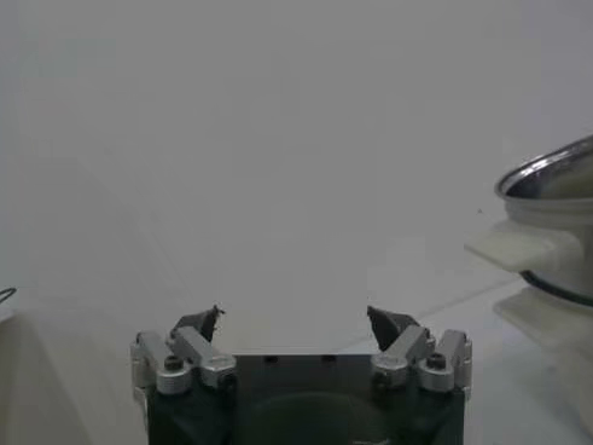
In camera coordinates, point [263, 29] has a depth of 58.2 cm.
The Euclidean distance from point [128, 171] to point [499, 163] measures 58.0 cm.
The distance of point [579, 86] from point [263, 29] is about 49.0 cm.
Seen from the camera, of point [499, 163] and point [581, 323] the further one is point [499, 163].
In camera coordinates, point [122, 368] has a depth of 64.7 cm.
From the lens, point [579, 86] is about 63.3 cm away.
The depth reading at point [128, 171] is 59.6 cm.
